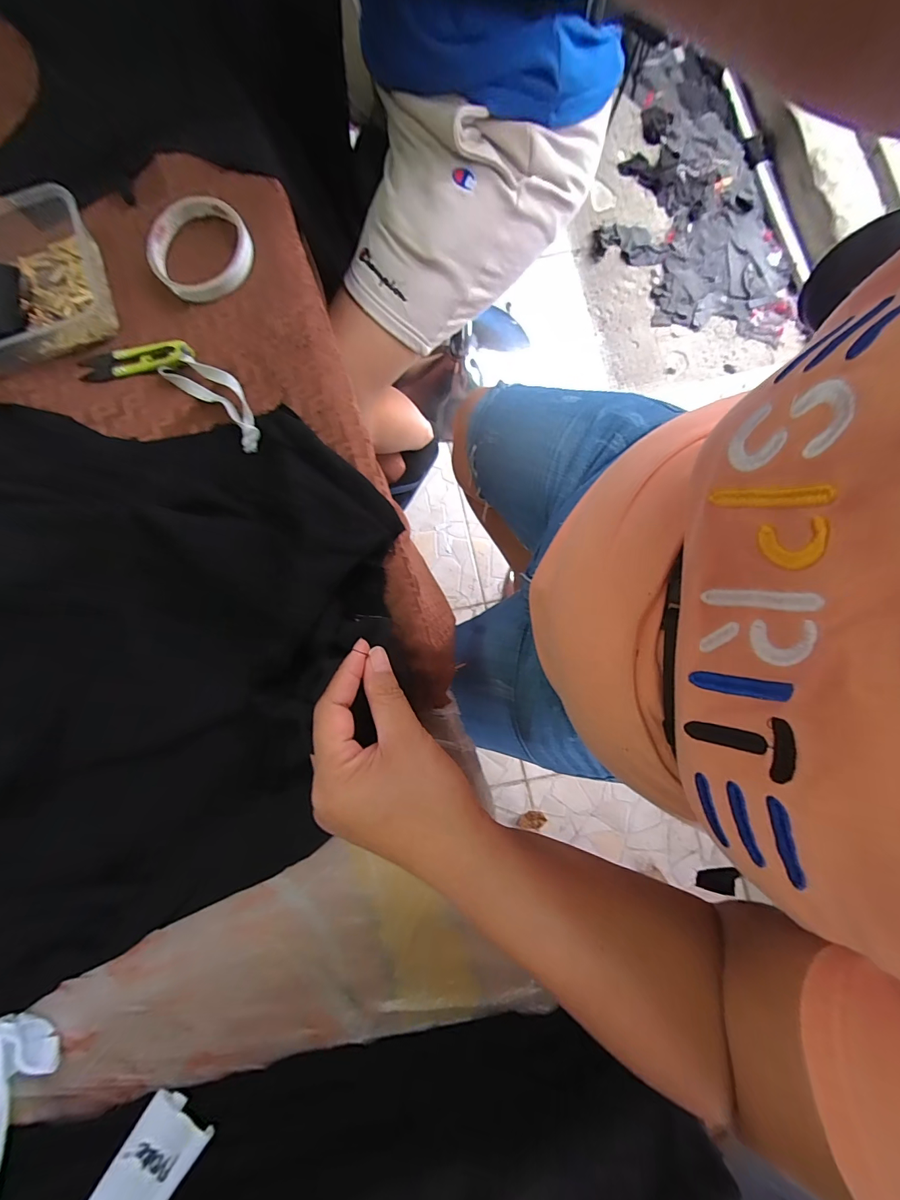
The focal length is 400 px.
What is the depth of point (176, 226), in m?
0.34
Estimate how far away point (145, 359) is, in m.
0.34
